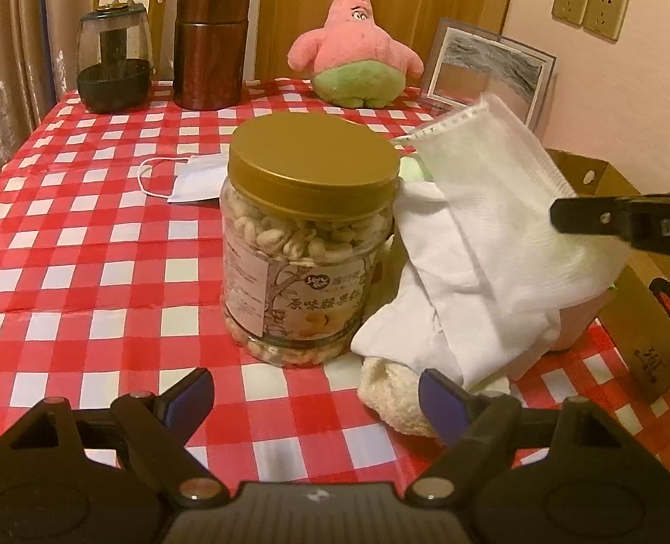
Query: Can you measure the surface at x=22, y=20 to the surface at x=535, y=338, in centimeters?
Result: Approximately 174.5 centimeters.
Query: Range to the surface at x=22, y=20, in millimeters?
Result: It's about 894 millimeters away.
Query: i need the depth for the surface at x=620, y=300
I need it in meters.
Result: Its depth is about 0.298 meters.
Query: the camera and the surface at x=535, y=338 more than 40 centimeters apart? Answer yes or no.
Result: no
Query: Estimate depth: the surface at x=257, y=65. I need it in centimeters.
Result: The surface at x=257, y=65 sits about 65.3 centimeters away.
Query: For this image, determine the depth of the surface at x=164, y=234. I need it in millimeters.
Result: 327 millimeters.
